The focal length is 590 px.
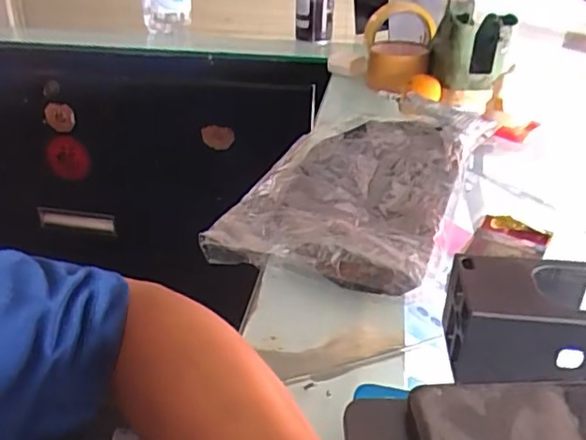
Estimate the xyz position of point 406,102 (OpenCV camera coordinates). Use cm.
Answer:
(12.9, -13.4, 68.3)

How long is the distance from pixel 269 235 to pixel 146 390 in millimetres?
183

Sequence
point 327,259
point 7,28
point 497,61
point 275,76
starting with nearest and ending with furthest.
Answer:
point 327,259
point 497,61
point 275,76
point 7,28

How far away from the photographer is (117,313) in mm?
311

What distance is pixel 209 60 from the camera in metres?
0.914

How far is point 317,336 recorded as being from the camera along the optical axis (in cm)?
37.6

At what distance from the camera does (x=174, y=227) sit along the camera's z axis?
1101mm

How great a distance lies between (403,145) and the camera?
572 mm

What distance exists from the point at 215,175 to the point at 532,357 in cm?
80.2

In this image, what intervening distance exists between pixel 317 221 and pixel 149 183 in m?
0.709

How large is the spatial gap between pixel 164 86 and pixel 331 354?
75.1cm

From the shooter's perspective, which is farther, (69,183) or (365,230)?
(69,183)

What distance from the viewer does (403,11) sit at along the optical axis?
0.820 m

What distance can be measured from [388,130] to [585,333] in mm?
343

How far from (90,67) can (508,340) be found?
0.948 metres

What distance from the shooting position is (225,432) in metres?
0.243

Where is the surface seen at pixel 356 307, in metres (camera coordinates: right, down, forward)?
(0.042, 0.059, 0.399)

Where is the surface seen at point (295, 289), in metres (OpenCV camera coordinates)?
(0.002, 0.049, 0.419)

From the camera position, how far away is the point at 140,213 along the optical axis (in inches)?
43.20

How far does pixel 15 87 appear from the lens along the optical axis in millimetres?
1049

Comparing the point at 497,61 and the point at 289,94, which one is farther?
the point at 289,94

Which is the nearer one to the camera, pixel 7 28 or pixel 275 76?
pixel 275 76

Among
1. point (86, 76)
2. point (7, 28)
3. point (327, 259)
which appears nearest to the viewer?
point (327, 259)
